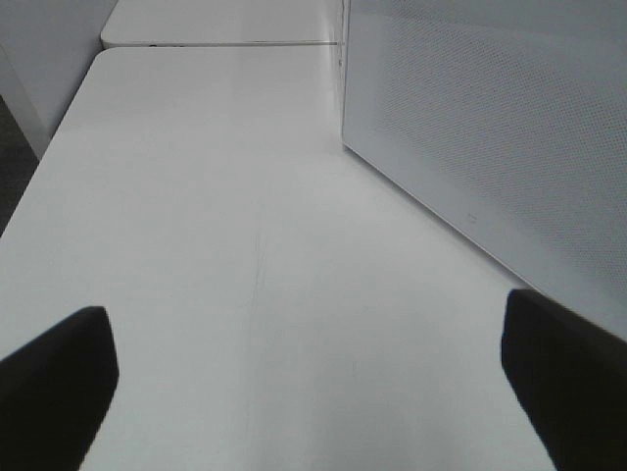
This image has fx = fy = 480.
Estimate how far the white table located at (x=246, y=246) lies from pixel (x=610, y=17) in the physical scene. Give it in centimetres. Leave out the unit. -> 33.6
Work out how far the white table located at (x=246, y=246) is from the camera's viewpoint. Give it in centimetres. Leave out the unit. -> 47.1
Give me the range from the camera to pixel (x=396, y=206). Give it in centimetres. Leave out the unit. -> 50.4
